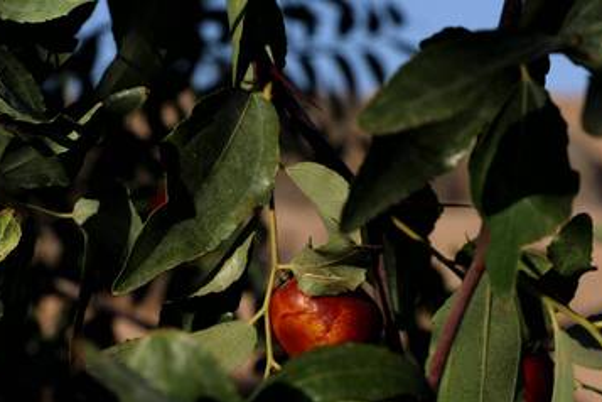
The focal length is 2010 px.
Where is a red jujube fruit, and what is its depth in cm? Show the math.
Location: (321, 318)
Edge pixels: (268, 315), (380, 321)
Apparent size = sqrt((380 - 268)^2 + (321 - 315)^2) = 112 px
True size ≈ 2.6 cm
Depth = focal length * true size / apparent size = 2010 * 2.6 / 112 = 46.7 cm
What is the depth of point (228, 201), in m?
0.45
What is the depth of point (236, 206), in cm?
44.9
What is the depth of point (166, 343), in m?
0.35
